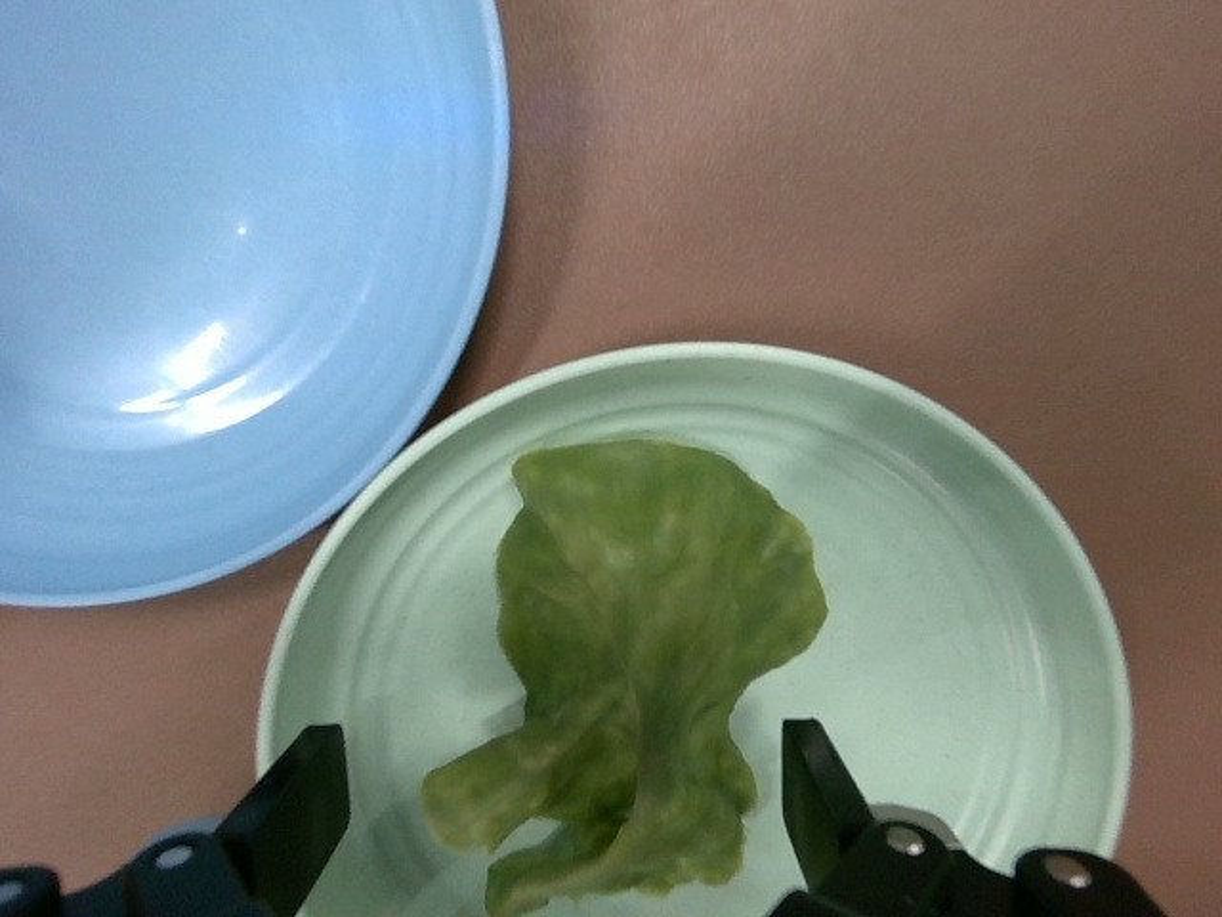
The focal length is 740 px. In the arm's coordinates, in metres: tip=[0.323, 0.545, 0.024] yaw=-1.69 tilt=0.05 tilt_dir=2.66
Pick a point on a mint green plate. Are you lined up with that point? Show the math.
Mint green plate: pixel (965, 682)
Where the gripper would land: (566, 730)
Gap right in the image ≈ 0.098 m
Gap up in the image ≈ 0.001 m
Image right, in the arm's axes = (cos(yaw), sin(yaw)) = (cos(-1.69), sin(-1.69)) = (-0.119, -0.993)
Image up, in the arm's axes = (-sin(yaw), cos(yaw)) = (0.993, -0.119)
Move = gap right · image right + gap up · image up = 0.098 · (-0.119, -0.993) + 0.001 · (0.993, -0.119) = (-0.011, -0.097) m
Target = tip + move = (0.323, 0.545) + (-0.011, -0.097) = (0.312, 0.448) m
Distance to move = √((-0.011)² + (-0.097)²) = 0.098 m
Lined up (within 0.02 m)? 0.098 ≥ 0.02, so no
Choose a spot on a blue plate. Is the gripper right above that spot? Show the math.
Blue plate: pixel (252, 190)
Where the gripper would land: (566, 730)
Gap right in the image ≈ -0.069 m
Gap up in the image ≈ 0.119 m
Image right, in the arm's axes = (cos(yaw), sin(yaw)) = (cos(-1.69), sin(-1.69)) = (-0.119, -0.993)
Image up, in the arm's axes = (-sin(yaw), cos(yaw)) = (0.993, -0.119)
Move = gap right · image right + gap up · image up = -0.069 · (-0.119, -0.993) + 0.119 · (0.993, -0.119) = (0.126, 0.054) m
Target = tip + move = (0.323, 0.545) + (0.126, 0.054) = (0.449, 0.599) m
Distance to move = √(0.126² + 0.054²) = 0.137 m
Lined up (within 0.02 m)? 0.137 ≥ 0.02, so no
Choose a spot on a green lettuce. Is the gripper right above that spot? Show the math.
Green lettuce: pixel (659, 583)
Where the gripper would land: (566, 730)
Gap right in the image ≈ 0.020 m
Gap up in the image ≈ 0.036 m
Image right, in the arm's axes = (cos(yaw), sin(yaw)) = (cos(-1.69), sin(-1.69)) = (-0.119, -0.993)
Image up, in the arm's axes = (-sin(yaw), cos(yaw)) = (0.993, -0.119)
Move = gap right · image right + gap up · image up = 0.020 · (-0.119, -0.993) + 0.036 · (0.993, -0.119) = (0.033, -0.024) m
Target = tip + move = (0.323, 0.545) + (0.033, -0.024) = (0.356, 0.521) m
Distance to move = √(0.033² + (-0.024)²) = 0.041 m
Lined up (within 0.02 m)? 0.041 ≥ 0.02, so no
